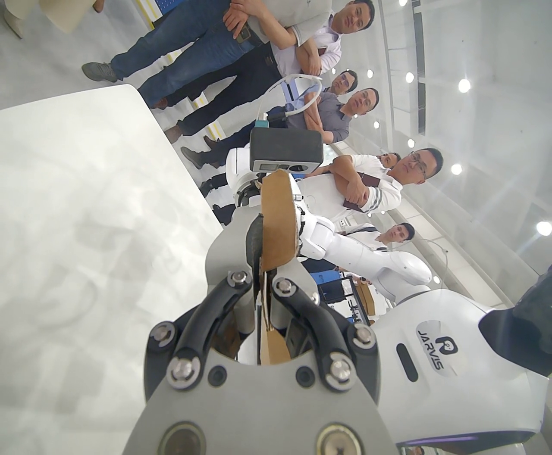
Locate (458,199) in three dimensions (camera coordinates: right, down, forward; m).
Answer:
(3.319, -0.543, 3.347)

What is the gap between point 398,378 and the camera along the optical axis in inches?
14.94

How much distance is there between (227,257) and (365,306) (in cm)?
225.5

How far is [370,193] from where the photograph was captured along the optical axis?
3.465ft

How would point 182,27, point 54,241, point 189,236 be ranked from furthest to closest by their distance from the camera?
point 182,27 > point 189,236 > point 54,241

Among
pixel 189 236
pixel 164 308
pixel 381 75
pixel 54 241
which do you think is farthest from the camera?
pixel 381 75

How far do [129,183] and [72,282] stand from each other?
8.34 inches

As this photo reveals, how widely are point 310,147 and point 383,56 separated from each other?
524.8cm

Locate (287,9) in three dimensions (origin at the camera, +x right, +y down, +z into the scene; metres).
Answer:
(0.108, -1.010, 0.872)

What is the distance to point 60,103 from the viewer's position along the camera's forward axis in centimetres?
28.9

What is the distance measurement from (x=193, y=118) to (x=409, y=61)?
390.8 centimetres

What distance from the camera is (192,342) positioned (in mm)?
65

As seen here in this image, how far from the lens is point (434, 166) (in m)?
1.044

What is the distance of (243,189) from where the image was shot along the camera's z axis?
0.291 m

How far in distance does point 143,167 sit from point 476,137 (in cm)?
406.5

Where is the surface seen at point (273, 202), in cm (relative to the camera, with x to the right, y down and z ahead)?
(0.6, -1.7, 12.3)

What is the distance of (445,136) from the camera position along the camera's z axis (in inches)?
124.27

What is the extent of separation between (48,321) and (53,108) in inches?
11.77

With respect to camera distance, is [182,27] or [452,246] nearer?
[182,27]

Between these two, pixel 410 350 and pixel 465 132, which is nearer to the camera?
pixel 410 350

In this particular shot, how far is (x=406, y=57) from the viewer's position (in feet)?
10.621

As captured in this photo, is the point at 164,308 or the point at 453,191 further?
the point at 453,191

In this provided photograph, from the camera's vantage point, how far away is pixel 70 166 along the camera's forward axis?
0.286 m
